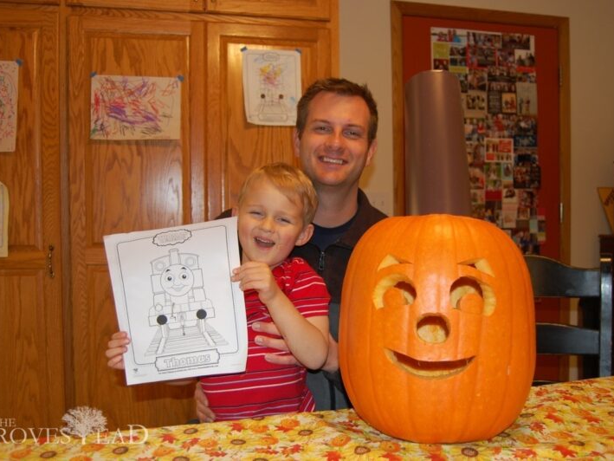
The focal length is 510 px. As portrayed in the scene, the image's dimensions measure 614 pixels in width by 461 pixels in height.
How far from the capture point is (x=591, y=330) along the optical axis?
109 cm

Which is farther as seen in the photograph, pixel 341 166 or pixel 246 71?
pixel 246 71

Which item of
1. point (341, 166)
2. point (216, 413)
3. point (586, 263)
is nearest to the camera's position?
point (216, 413)

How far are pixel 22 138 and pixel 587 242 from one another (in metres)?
2.94

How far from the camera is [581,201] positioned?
2.97 meters

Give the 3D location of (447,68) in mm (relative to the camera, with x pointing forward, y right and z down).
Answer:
(2773, 771, -892)

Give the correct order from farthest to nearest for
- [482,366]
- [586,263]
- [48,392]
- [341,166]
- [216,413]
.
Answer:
[586,263] > [48,392] > [341,166] > [216,413] > [482,366]

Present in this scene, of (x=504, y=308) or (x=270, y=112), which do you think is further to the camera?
(x=270, y=112)

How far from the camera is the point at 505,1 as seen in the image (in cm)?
281

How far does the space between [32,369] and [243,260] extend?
1.26 metres

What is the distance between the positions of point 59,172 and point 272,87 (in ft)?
2.87

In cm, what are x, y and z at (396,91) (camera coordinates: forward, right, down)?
(265, 47, -73)

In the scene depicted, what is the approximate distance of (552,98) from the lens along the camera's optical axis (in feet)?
9.57

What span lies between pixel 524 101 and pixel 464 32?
1.73 feet

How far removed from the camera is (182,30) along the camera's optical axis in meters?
1.96

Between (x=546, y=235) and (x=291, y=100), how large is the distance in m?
1.80

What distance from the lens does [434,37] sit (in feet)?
8.95

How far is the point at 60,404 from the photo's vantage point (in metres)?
1.89

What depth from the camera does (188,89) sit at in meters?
1.97

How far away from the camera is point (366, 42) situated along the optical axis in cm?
261

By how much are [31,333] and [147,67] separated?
1.09m

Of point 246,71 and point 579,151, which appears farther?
point 579,151

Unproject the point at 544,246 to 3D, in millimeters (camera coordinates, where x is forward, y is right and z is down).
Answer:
(2932, 1379, 93)
